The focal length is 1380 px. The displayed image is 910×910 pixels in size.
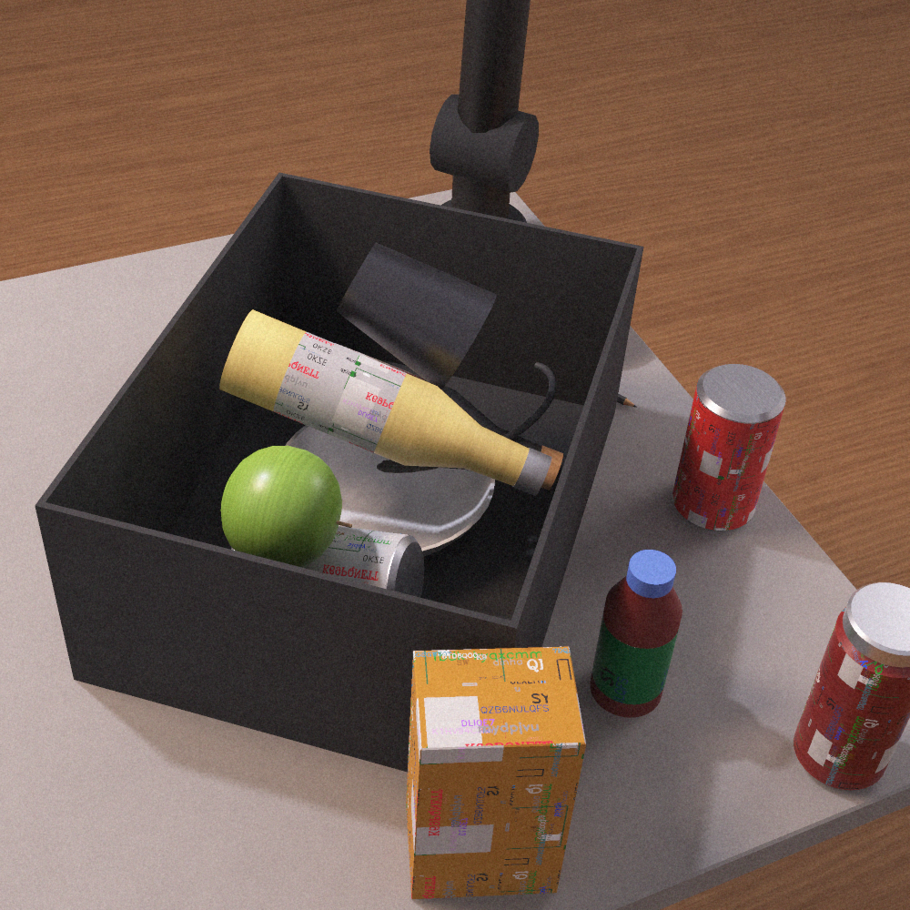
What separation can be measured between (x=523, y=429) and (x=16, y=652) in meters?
0.397

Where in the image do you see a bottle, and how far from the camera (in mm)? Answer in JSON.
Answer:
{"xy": [369, 404], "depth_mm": 931}

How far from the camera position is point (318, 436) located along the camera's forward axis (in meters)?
1.081

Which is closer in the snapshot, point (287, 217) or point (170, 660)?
point (170, 660)

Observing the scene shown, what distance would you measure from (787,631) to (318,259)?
1.592 ft

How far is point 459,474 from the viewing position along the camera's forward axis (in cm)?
107.9

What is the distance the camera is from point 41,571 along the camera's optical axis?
1016 millimetres

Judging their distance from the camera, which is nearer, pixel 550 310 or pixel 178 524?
pixel 178 524

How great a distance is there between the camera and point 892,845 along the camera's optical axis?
1.701m

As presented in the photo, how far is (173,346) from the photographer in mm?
971

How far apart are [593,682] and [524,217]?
54.3 centimetres

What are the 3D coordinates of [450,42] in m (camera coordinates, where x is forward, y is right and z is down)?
(3.192, -0.009, -0.956)

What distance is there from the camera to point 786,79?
314.3 centimetres

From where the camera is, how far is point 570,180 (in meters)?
2.782

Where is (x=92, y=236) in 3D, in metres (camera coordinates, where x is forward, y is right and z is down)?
(2.557, -0.673, -0.406)

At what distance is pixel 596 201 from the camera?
8.958 ft

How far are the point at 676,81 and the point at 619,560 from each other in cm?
228.5

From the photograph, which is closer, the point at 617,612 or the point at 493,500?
the point at 617,612
